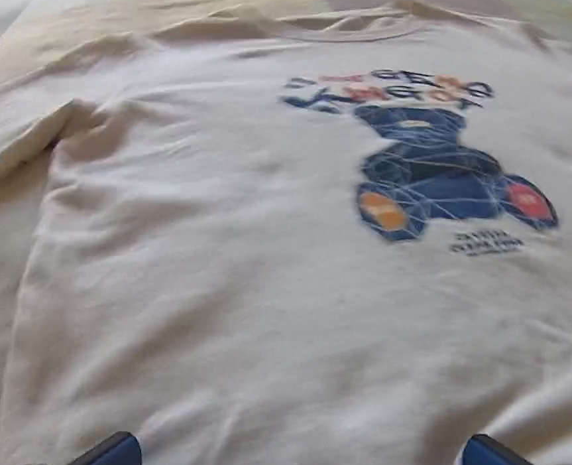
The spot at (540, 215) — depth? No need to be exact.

About 22 centimeters

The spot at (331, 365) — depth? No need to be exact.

About 16 centimeters

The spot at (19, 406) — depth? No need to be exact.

About 15 centimeters

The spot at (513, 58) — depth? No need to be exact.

About 37 centimeters

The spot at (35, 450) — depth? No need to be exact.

About 14 centimeters

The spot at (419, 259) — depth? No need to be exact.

About 20 centimeters

